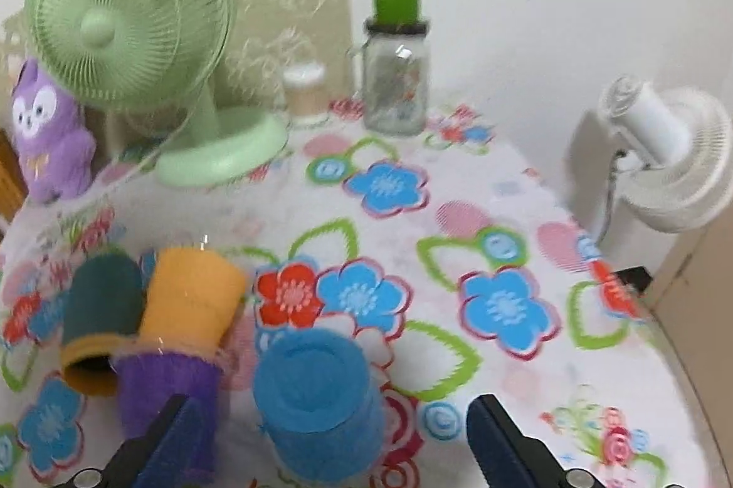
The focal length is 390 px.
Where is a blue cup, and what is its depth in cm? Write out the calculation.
Location: (316, 394)
Endpoints: (264, 427), (374, 383)
Size in pixels = √((374 - 264)² + (427 - 383)²) = 118 px
Physical size ≈ 5.1 cm
Distance = focal length × physical size / size in pixels = 390 × 5.1 / 118 = 16.9 cm
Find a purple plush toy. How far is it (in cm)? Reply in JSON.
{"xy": [54, 143], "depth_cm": 38.4}
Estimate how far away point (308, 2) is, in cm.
40.3
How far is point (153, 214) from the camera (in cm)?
38.8
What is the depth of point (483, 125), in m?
0.450
